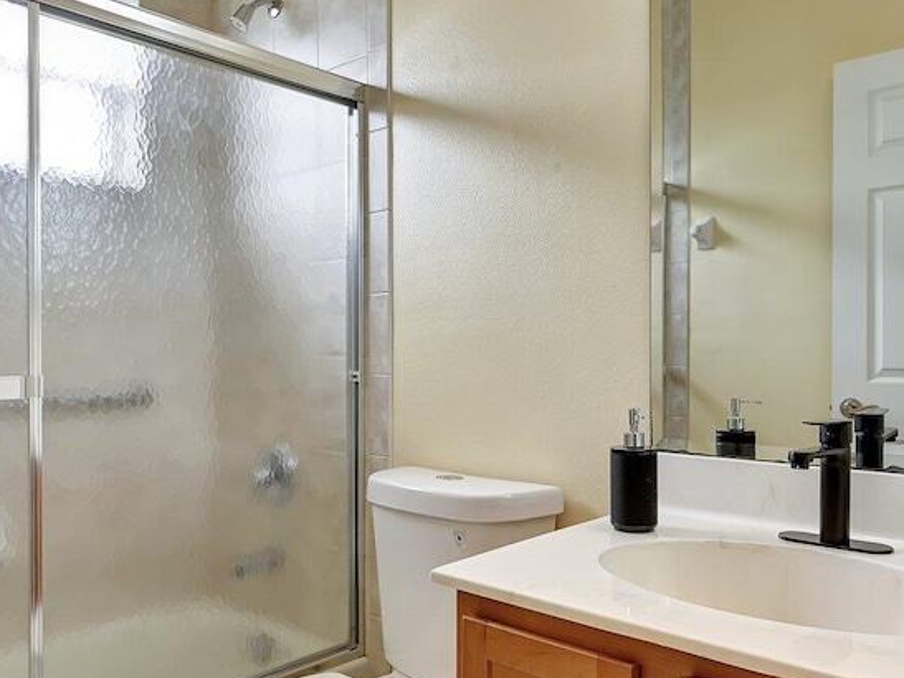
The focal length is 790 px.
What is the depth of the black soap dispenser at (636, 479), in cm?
119.1
